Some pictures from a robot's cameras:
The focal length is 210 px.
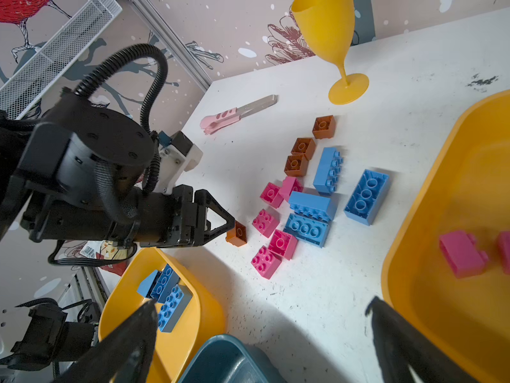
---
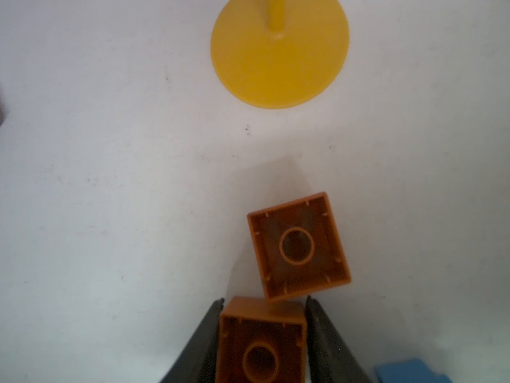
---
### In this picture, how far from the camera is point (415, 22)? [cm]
I'd estimate 10.6cm.

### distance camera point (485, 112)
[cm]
About 9.5cm.

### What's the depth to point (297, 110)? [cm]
Depth: 11.0cm.

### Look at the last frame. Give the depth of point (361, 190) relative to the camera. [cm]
Close to 10.0cm.

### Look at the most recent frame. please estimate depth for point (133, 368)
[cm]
The camera is 10.8cm from point (133, 368).

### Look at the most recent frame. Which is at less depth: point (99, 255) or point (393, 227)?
That would be point (393, 227).

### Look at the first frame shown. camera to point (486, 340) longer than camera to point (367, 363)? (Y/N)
N

